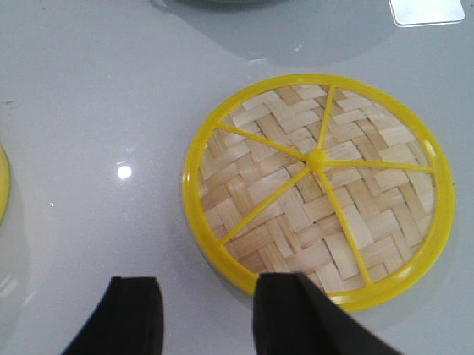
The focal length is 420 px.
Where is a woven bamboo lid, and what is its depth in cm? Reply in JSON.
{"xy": [317, 188], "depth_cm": 32.7}
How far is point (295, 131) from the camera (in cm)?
35.5
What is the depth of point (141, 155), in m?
0.40
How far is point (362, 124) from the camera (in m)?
0.36
